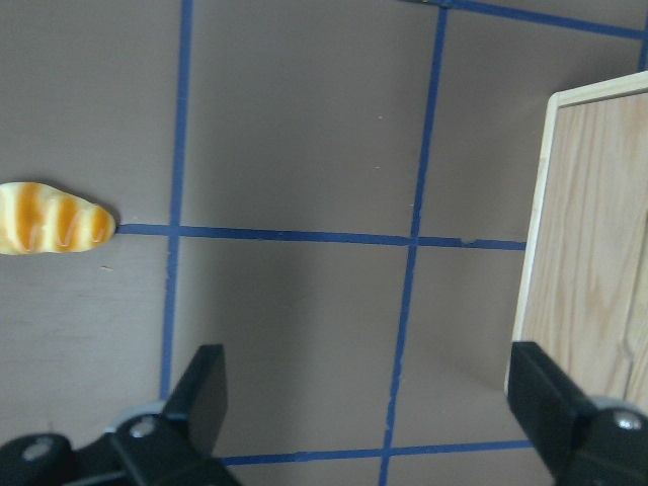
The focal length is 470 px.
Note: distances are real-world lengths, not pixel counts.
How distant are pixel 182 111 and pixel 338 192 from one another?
0.520 feet

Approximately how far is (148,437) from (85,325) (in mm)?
383

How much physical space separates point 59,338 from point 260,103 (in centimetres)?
27.9

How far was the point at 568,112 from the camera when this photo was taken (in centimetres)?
45.5

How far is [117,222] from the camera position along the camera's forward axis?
0.420 metres

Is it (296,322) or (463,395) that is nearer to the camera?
(296,322)

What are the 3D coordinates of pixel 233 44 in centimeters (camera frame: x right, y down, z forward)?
(-8.7, -17.3, 41.6)

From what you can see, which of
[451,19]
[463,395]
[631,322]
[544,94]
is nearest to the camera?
[631,322]

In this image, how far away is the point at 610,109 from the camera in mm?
403

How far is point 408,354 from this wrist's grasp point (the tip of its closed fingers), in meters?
0.357

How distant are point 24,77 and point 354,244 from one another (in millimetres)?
318

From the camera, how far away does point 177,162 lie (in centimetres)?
42.3

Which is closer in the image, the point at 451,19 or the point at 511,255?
the point at 451,19

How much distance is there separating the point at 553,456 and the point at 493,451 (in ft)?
1.592

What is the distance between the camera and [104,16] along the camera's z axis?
392mm

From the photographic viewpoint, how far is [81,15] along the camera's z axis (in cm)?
38.9

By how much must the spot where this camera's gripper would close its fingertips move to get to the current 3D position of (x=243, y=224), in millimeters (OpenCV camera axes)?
(-94, -55, 284)

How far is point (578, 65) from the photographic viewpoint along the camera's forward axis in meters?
0.484

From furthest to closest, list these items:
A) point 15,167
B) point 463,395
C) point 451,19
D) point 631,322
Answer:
point 463,395, point 451,19, point 15,167, point 631,322

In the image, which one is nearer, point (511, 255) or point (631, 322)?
point (631, 322)

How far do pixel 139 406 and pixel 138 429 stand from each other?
399 mm

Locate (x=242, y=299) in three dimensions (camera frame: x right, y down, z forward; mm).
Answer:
(-86, 55, 454)

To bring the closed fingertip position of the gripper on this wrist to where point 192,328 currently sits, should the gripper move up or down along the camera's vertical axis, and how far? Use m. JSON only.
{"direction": "down", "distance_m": 0.044}

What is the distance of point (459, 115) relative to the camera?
46.8 cm

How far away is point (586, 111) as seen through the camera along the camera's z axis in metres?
0.430

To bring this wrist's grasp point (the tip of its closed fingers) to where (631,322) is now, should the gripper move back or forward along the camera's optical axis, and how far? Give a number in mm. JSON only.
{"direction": "forward", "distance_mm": 213}

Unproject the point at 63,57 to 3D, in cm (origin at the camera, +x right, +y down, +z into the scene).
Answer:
(-22.3, -15.3, 39.1)
